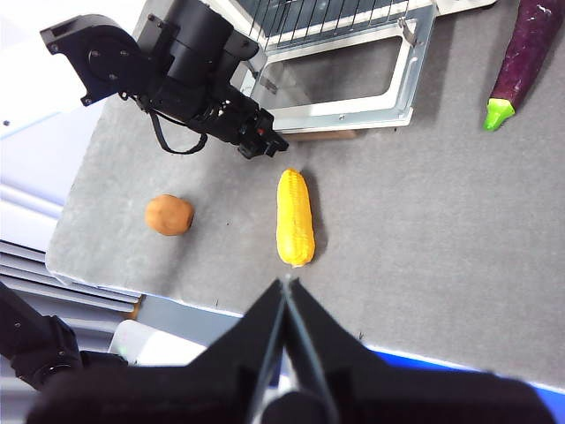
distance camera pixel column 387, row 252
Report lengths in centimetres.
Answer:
~44.1 cm
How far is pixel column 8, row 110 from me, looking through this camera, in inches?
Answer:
~13.1 in
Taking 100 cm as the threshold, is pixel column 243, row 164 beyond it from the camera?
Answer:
nope
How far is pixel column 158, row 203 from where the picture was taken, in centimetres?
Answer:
~61.5 cm
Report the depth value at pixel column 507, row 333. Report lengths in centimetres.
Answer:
~35.3 cm
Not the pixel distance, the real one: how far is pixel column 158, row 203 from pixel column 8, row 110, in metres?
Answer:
~0.292 m
